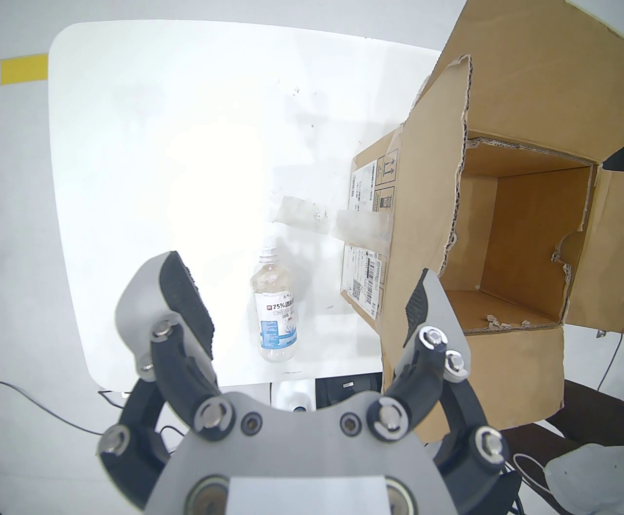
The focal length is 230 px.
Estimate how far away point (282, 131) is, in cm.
35.9
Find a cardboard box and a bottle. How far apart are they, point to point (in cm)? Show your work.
Cardboard box: pixel (501, 197), depth ≈ 42.4 cm
Bottle: pixel (271, 285), depth ≈ 34.8 cm
Difference in the image plane ≈ 45.2 cm
Depth difference = 42.4 - 34.8 = 7.6 cm
Distance = sqrt(difference in the image plane^2 + depth difference^2) = sqrt(45.2^2 + 7.6^2) = 45.8 cm
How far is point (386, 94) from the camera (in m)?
0.37
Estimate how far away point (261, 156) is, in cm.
36.2
